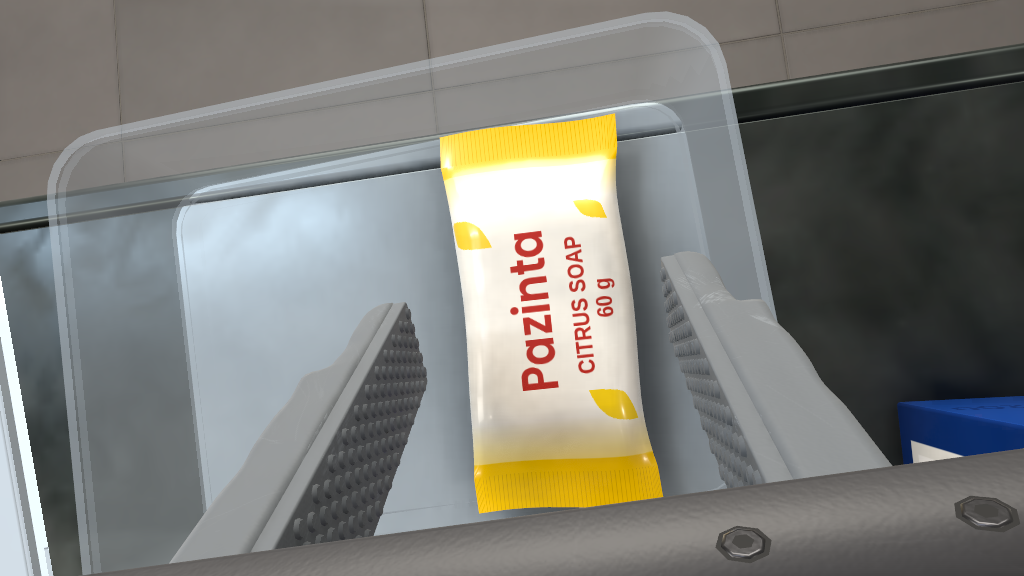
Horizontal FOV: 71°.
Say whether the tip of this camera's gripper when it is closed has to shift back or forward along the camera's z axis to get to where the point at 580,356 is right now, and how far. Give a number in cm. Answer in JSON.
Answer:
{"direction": "forward", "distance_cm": 2.2}

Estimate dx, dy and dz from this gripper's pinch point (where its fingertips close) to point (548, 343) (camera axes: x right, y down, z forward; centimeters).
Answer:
(0.4, 0.7, 2.4)

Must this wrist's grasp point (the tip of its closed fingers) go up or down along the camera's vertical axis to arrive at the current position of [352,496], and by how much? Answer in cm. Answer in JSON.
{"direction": "down", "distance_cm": 2.8}

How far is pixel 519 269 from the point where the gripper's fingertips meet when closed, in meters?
0.030

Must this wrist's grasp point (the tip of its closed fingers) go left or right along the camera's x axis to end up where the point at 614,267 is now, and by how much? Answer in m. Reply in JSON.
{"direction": "right", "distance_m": 0.023}

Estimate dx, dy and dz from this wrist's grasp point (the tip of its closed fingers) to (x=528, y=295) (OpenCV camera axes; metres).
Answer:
(-0.002, -0.006, 0.026)

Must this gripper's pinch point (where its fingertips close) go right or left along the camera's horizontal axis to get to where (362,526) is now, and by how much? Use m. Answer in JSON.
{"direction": "left", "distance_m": 0.034}

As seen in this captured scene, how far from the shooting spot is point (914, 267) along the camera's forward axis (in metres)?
0.222

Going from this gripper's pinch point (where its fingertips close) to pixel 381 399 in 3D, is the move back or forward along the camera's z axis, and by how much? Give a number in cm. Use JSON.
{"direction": "back", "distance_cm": 3.3}

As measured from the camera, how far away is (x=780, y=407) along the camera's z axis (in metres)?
0.103

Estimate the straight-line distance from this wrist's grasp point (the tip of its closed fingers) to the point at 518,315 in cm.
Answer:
2.6

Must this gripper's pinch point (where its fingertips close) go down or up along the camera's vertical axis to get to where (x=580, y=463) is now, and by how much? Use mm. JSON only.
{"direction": "down", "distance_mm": 43}

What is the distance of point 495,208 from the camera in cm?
21.5

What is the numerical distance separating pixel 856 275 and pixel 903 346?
0.026 metres

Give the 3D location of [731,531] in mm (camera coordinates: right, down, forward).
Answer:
(20, 22, 66)

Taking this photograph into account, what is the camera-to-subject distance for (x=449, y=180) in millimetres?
225

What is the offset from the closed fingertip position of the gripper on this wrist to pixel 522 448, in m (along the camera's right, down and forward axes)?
(-0.004, 0.039, 0.028)

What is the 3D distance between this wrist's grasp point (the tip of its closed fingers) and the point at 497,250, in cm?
3.6

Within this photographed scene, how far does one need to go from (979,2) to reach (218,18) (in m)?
1.402

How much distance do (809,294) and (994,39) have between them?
1.313 m
